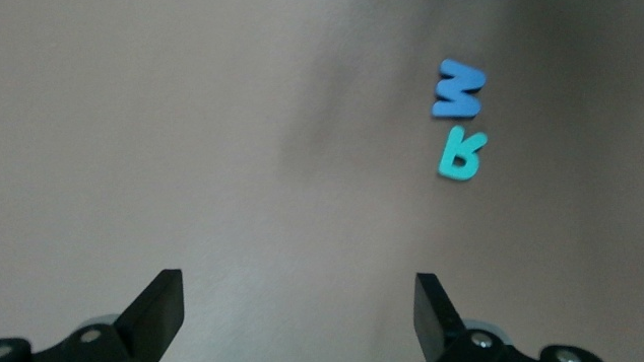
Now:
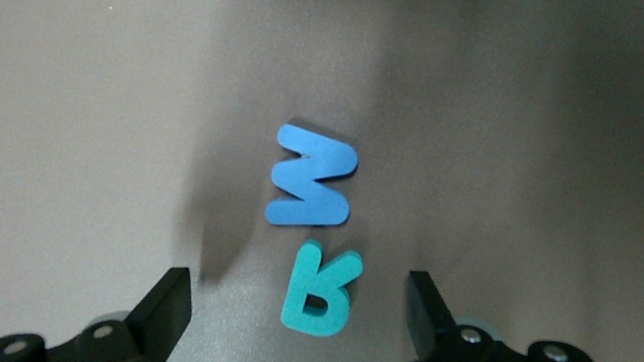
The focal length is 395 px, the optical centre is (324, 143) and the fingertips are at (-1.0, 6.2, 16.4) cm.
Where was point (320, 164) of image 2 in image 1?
[464, 82]
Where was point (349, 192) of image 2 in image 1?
[480, 98]
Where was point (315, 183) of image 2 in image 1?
[461, 92]
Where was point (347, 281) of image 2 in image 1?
[478, 147]
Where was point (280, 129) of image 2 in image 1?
[443, 61]
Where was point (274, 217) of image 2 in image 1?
[437, 112]
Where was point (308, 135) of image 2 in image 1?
[458, 65]
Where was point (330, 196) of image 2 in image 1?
[469, 100]
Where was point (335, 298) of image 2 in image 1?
[470, 157]
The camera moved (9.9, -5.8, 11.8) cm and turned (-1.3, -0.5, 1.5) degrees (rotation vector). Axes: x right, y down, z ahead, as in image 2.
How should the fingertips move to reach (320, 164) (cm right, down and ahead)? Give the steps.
Same point in image 1: (464, 82)
Lens distortion: small
Corrected for the turn = (464, 82) rotated by (1.3, 0.5, -1.5) degrees = (467, 69)
Disparity in x = 467 - 320 = 147 px
Pixels from centre = 467 - 324 = 143 px
Depth = (focal length * move right - pixels from centre * move ahead) / disparity = (395 * 9.9 - 143 * 11.8) / 147 = (3910.5 - 1687.4) / 147 = 2223.1 / 147 = 15.1 cm
Right of the camera = (x - centre x) * depth / focal length = (320 - 324) * 15.1 / 395 = -0.2 cm
Down from the camera = (y - centre y) * depth / focal length = (164 - 143) * 15.1 / 395 = 0.8 cm
Offset = (right, down, depth) - fingertips = (-0.2, 0.8, 15.1) - (-1.0, 6.2, 16.4) = (0.8, -5.4, -1.3) cm
Between the fingers? no
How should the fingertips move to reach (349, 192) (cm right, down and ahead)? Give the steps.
Same point in image 1: (480, 98)
Lens distortion: small
Corrected for the turn = (480, 98) rotated by (1.3, 0.5, -1.5) degrees = (483, 85)
Disparity in x = 483 - 349 = 134 px
Pixels from centre = 483 - 324 = 159 px
Depth = (focal length * move right - pixels from centre * move ahead) / disparity = (395 * 9.9 - 159 * 11.8) / 134 = (3910.5 - 1876.2) / 134 = 2034.3 / 134 = 15.2 cm
Right of the camera = (x - centre x) * depth / focal length = (349 - 324) * 15.2 / 395 = 1.0 cm
Down from the camera = (y - centre y) * depth / focal length = (192 - 143) * 15.2 / 395 = 1.9 cm
Offset = (right, down, depth) - fingertips = (1.0, 1.9, 15.2) - (-1.0, 6.2, 16.4) = (2.0, -4.3, -1.2) cm
Between the fingers? no
